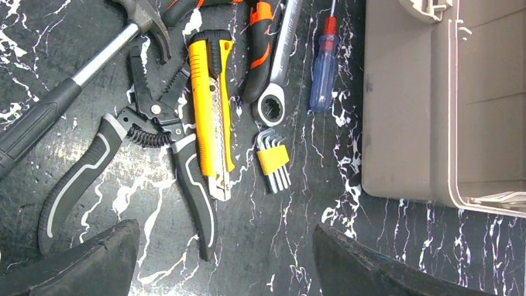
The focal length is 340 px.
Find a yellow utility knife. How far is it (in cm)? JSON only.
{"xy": [211, 42], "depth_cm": 27.1}
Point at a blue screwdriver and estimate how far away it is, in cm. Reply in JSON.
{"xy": [325, 65], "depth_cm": 34.3}
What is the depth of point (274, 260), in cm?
32.1
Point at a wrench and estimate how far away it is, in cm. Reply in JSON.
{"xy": [268, 110], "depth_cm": 32.4}
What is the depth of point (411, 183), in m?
0.320
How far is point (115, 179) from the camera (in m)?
0.248
